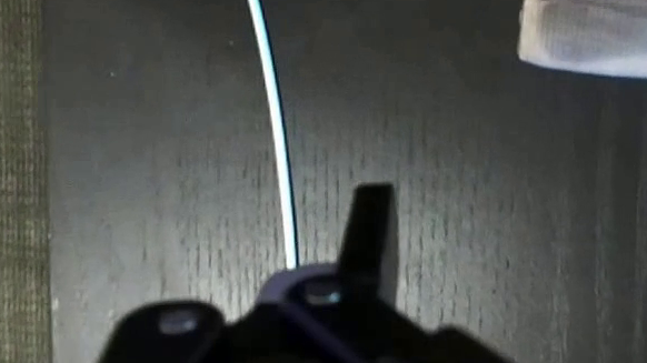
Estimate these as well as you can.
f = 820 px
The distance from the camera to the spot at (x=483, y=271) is 287mm.
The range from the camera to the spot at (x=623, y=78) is 262mm.
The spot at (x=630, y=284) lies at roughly 273mm from the camera.
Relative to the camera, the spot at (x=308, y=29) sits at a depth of 291mm.
